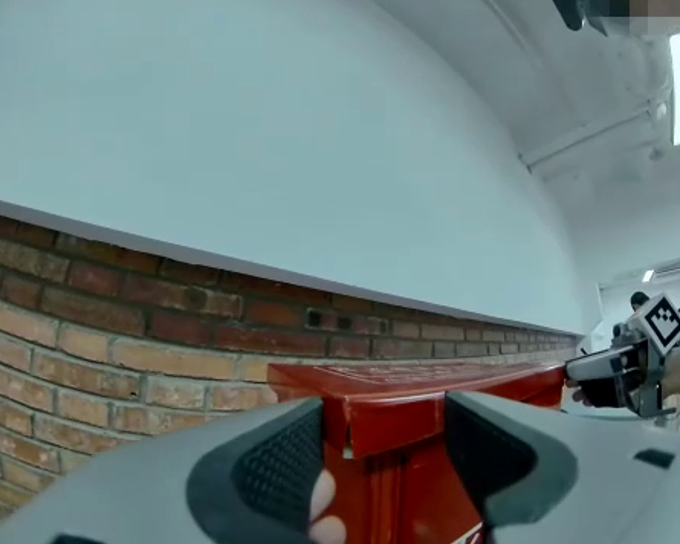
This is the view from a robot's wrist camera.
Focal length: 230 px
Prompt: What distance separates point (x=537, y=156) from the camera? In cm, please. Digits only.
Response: 135.3

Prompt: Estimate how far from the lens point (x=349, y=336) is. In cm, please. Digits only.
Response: 55.0

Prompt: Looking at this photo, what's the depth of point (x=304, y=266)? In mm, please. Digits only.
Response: 412

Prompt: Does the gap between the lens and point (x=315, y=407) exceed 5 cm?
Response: yes

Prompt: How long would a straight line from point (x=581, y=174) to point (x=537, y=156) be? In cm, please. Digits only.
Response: 114.0

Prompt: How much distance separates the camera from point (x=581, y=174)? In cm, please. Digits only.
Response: 163.2

